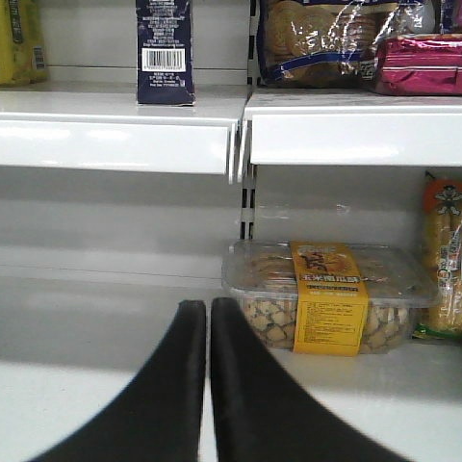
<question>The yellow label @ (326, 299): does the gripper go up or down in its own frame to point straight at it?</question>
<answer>Shift down.</answer>
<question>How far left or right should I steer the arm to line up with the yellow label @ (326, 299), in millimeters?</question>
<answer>Approximately 132 millimeters to the right.</answer>
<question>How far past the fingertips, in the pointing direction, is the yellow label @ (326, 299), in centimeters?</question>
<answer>Still 34.3 centimeters.</answer>
